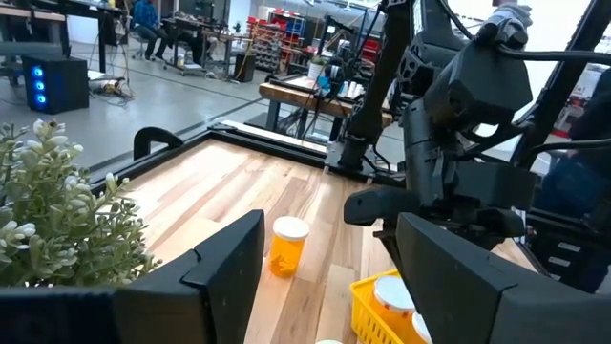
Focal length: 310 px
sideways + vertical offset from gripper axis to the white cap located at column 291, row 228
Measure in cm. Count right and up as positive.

-3.1, -13.7

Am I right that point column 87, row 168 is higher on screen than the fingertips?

yes

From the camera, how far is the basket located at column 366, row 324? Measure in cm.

31.7

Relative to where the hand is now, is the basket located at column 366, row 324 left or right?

right

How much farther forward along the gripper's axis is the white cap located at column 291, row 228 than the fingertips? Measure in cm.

24.0

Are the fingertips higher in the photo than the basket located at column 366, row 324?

yes

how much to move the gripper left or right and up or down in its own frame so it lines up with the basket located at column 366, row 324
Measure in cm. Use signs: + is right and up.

5.0, -19.8

